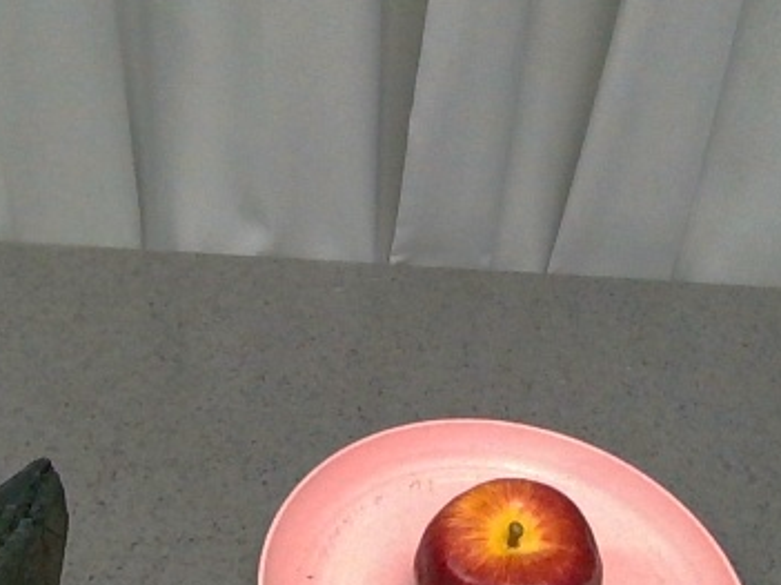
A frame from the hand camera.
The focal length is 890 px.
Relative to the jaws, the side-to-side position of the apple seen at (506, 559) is 6 centimetres right.
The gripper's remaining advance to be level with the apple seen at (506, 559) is 19 centimetres.
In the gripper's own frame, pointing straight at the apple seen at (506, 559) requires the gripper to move down.
